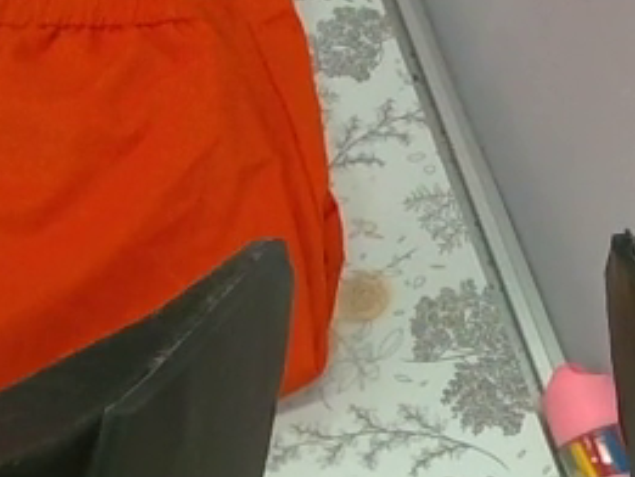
How far from the camera would you say the spot at (451, 54) is (centimetres)? Answer in a sentence. Along the camera's viewing axis, the spot at (451, 54) is 63.8 centimeters out.
Find the depth of the spot at (152, 264). Use centimetres. Answer in a sentence. The camera is separated from the spot at (152, 264) by 51.0 centimeters.
From where this photo was taken, how far away is the spot at (186, 446) (centimetres)? Answer in a sentence. The spot at (186, 446) lies at roughly 9.6 centimeters from the camera.
What is the range offset of the spot at (176, 10) behind the spot at (261, 383) (centimetres)? Answer in a sentence. With the spot at (261, 383) set to zero depth, the spot at (176, 10) sits at 43.8 centimeters.
Please report the distance between the lens and the spot at (631, 334). Use centimetres. Answer in a sentence. Looking through the camera, the spot at (631, 334) is about 12.4 centimeters away.
